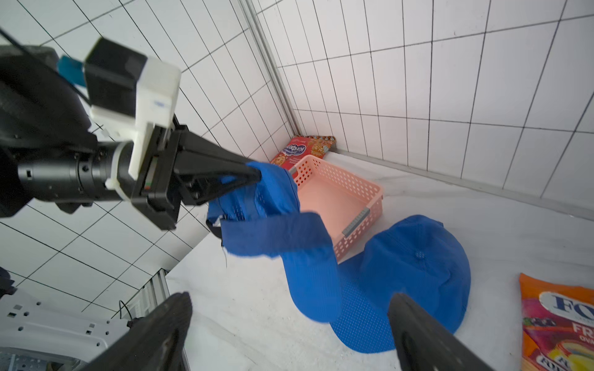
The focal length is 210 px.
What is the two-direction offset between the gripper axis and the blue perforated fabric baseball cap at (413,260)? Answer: 21.5cm to the right, then 18.3cm down
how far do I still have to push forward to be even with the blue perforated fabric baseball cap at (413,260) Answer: 20.8cm
